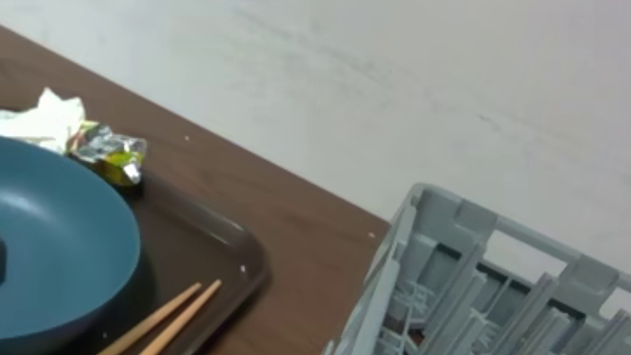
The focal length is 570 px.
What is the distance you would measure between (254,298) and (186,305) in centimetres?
6.1

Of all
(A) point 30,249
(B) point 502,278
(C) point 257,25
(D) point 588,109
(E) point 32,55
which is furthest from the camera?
(E) point 32,55

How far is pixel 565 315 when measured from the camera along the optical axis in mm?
479

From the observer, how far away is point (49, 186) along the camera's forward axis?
1.238 ft

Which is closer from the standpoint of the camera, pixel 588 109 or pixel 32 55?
pixel 588 109

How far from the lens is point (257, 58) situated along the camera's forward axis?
0.637 meters

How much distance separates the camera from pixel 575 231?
23.43 inches

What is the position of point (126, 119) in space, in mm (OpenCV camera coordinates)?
(-211, -65, 612)

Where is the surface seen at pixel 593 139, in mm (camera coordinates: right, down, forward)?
(250, -34, 570)

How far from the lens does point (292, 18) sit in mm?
615

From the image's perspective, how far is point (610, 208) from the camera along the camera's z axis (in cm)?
58.1

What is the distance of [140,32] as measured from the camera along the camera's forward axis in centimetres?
66.9

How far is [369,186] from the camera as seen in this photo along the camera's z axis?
25.24 inches

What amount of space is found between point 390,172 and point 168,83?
0.283 m

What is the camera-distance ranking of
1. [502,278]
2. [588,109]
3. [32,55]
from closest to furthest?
[502,278] → [588,109] → [32,55]

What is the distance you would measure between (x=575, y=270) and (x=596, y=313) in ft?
0.125

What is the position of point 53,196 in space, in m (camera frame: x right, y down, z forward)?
(-0.185, 0.013, 0.376)

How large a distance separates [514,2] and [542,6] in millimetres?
23

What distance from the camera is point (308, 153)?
0.651 m

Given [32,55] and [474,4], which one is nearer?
[474,4]

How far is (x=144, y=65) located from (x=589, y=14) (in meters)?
0.465

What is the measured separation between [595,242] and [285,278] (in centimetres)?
31.7
